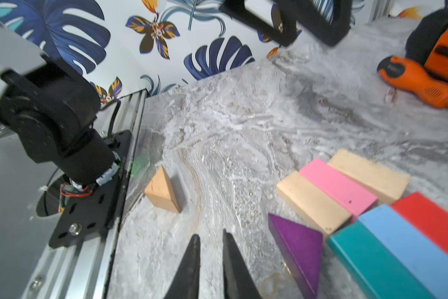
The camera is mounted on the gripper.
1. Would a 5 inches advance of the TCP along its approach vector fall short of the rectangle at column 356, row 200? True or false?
false
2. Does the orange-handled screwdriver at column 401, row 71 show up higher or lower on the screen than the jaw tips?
higher
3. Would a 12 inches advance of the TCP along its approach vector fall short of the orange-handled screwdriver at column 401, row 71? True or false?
false
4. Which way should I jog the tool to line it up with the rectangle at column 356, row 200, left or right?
right
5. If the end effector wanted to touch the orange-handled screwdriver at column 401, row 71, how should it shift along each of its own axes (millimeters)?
right by 272, up by 60, forward by 210
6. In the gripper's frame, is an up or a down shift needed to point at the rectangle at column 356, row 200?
down
